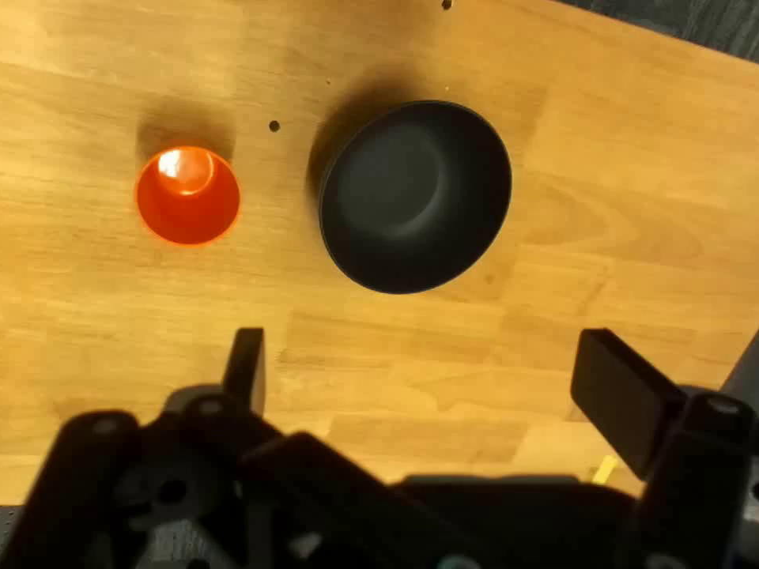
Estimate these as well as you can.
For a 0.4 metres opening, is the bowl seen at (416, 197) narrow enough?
Yes
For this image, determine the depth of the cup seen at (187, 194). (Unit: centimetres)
50.5 centimetres
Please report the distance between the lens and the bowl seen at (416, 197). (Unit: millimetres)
559 millimetres
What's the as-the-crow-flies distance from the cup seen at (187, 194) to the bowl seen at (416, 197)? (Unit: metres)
0.215 metres
